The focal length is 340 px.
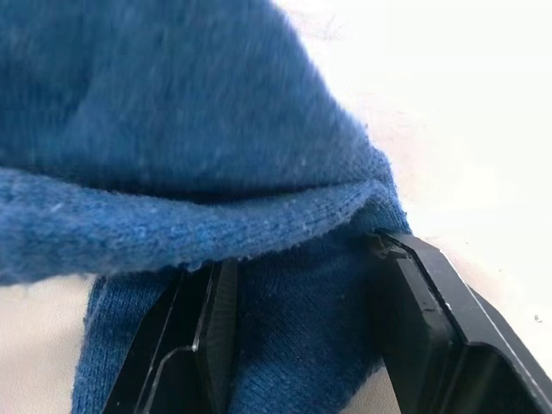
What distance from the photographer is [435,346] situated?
0.057m

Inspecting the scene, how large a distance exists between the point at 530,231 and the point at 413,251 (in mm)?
70

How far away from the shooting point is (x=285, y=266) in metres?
0.084

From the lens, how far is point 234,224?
6.1 centimetres

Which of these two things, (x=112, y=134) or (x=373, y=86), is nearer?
(x=112, y=134)

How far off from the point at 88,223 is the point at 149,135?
19 mm

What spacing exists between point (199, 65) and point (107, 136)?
0.022 metres

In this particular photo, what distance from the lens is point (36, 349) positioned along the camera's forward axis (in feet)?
0.299

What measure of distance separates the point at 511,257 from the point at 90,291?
13.1cm

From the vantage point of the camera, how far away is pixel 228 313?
7.5 centimetres

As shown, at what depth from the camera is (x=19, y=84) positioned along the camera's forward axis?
0.206 ft

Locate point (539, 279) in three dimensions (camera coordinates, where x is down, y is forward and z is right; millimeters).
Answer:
(22, 104, 83)

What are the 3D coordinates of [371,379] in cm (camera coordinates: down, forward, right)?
(4.5, 8.8, 2.6)

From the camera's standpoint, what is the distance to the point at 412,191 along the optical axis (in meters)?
0.120

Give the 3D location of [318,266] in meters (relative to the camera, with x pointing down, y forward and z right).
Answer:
(0.015, 0.085, 0.012)

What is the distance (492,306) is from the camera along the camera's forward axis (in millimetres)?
63

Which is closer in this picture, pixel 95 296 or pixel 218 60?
pixel 218 60

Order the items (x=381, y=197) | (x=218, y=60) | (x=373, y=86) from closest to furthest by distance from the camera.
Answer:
(x=218, y=60) → (x=381, y=197) → (x=373, y=86)

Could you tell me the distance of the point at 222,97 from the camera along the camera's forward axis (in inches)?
2.49

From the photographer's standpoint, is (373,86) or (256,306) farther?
(373,86)

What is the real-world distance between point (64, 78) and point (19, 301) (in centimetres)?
7.0

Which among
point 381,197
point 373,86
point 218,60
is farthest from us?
point 373,86
